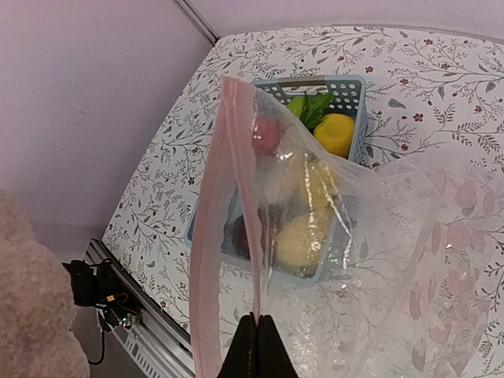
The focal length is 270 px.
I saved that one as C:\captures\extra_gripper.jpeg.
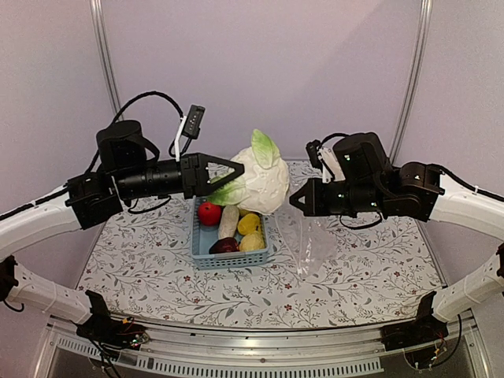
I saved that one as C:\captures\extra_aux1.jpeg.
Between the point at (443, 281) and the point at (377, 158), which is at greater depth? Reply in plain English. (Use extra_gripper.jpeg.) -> That's the point at (377, 158).
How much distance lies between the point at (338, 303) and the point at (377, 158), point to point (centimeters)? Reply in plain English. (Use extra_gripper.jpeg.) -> Around 21.4cm.
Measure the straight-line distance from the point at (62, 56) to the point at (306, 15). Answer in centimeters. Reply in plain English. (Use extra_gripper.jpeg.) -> Straight line: 60.1cm.
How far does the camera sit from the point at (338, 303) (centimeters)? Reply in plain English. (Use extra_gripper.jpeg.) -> It's roughly 30.0cm from the lens.
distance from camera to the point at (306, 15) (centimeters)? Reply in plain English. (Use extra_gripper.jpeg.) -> The depth is 55.9cm.
